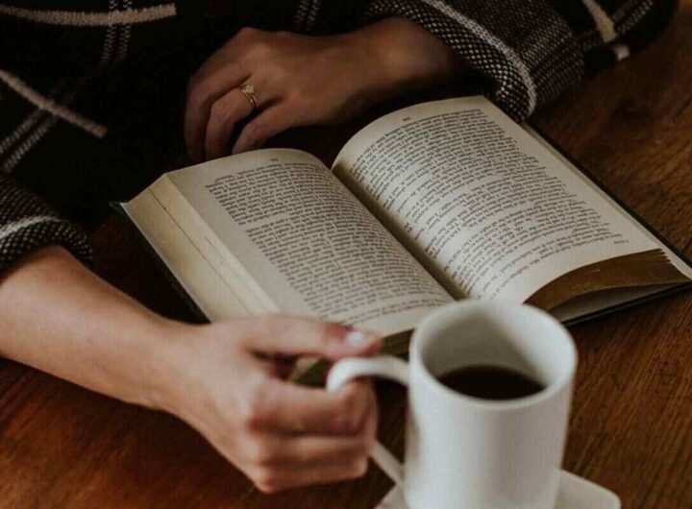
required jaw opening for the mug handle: 3.9 cm
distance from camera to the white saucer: 76.5 cm
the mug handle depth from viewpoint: 68.7 cm
